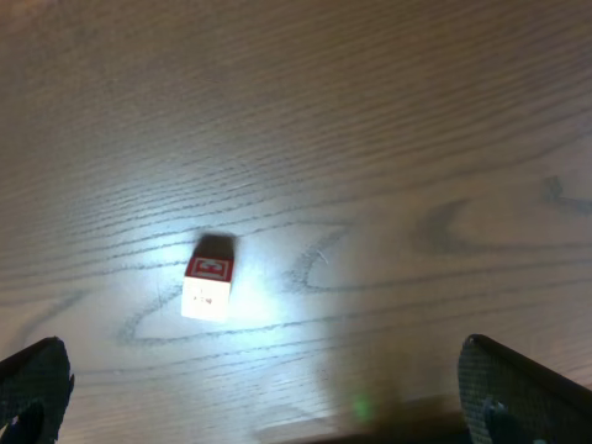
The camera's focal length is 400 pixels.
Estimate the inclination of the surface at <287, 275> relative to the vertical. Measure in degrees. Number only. 90
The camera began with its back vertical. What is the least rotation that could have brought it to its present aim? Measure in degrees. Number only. 67
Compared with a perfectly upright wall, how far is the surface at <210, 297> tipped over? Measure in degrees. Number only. 87
